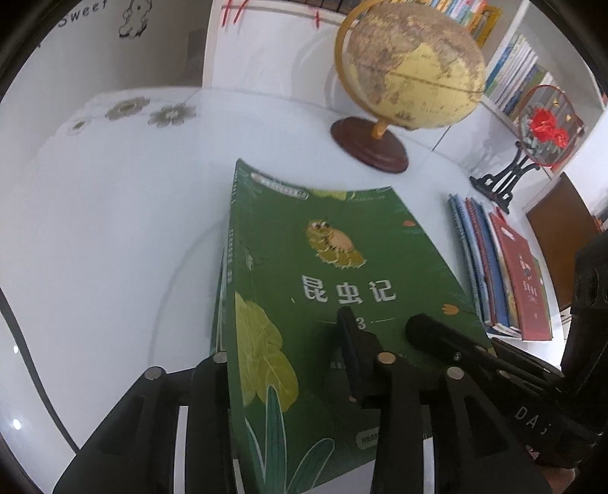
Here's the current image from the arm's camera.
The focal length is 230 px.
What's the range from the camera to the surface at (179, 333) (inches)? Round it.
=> 6 inches
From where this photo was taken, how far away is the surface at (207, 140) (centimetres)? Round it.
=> 25 centimetres
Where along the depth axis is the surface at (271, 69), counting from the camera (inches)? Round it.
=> 12 inches
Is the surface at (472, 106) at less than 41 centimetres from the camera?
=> yes
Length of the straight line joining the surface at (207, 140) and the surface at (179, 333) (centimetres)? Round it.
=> 23 centimetres
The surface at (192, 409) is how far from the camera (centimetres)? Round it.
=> 5 centimetres
